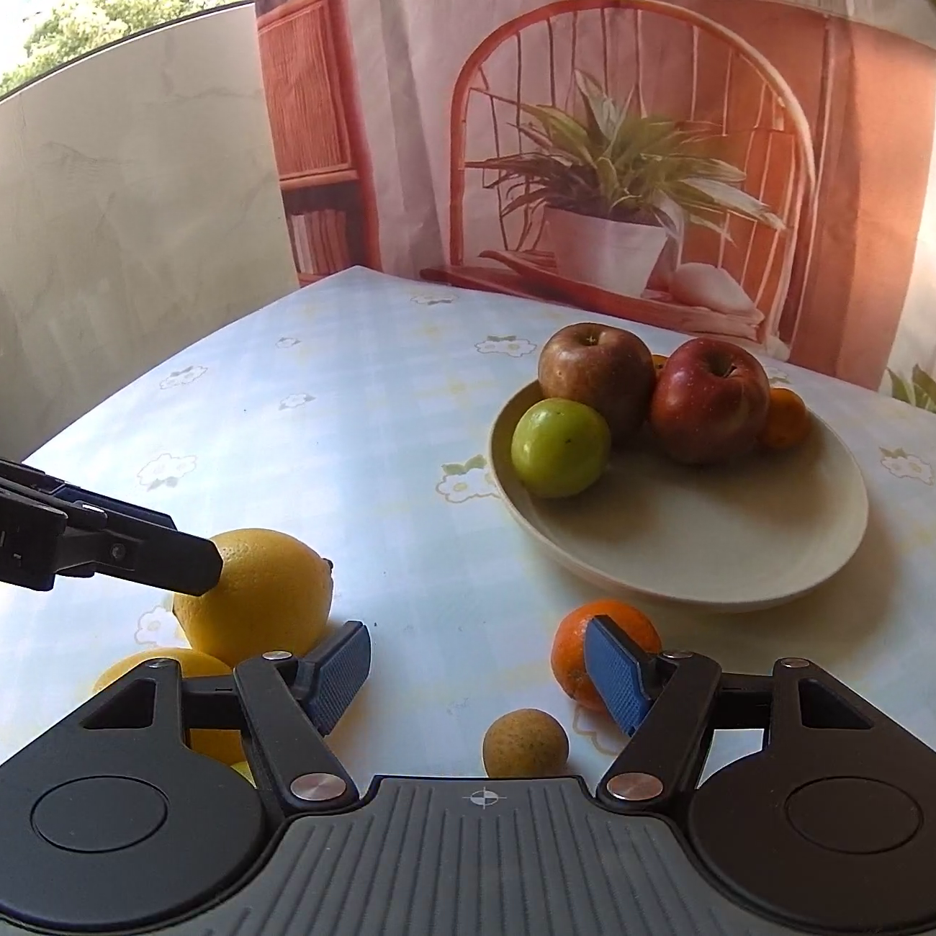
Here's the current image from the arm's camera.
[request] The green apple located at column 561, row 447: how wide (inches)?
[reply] Approximately 1.8 in
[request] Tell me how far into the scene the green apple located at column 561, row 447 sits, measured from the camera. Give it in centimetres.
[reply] Approximately 23.5 cm
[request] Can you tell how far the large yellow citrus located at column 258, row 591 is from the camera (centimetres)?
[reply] Approximately 17.3 cm
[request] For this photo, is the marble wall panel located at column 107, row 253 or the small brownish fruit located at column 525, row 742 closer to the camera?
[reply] The small brownish fruit
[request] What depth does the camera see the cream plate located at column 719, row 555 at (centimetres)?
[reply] Approximately 22.5 cm
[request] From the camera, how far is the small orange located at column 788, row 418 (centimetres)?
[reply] Approximately 25.7 cm
